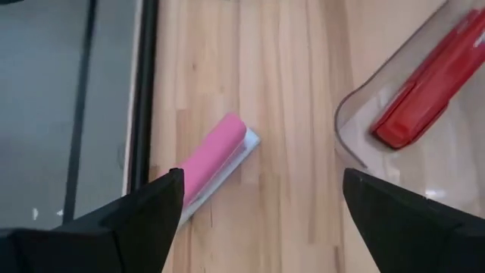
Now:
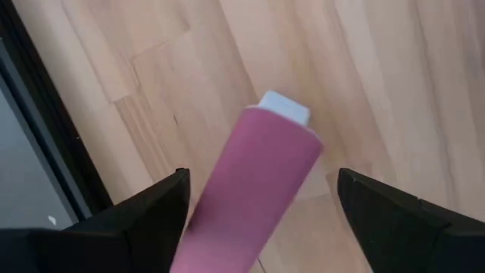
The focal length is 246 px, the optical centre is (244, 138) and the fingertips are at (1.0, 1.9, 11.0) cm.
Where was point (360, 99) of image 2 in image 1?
[282, 135]
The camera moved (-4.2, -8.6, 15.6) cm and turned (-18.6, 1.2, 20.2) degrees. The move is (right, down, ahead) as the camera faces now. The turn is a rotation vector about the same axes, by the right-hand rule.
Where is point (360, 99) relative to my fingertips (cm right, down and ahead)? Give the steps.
Same point in image 1: (282, 135)
Lens distortion: small
Without the rotation = (282, 135) rotated by (18.6, -1.2, -20.2) degrees = (261, 40)
Disparity in x = 261 − 360 = -99 px
Pixels from centre = 261 − 244 = 17 px
Depth = (focal length × move right − pixels from centre × move ahead) / disparity = (246 × (-4.2) − 17 × 15.6) / (-99) = (-1033.2 − 265.2) / (-99) = -1298.4 / (-99) = 13.1 cm
Right of the camera = (x − centre x) × depth / focal length = (360 − 244) × 13.1 / 246 = 6.2 cm
Down from the camera = (y − centre y) × depth / focal length = (99 − 138) × 13.1 / 246 = -2.1 cm
From the fingertips = (right, down, depth) − fingertips = (6.2, -2.1, 13.1) − (1.0, 1.9, 11.0) = (5.2, -4.0, 2.1) cm
If I closed now, would that point be between the fingertips? no
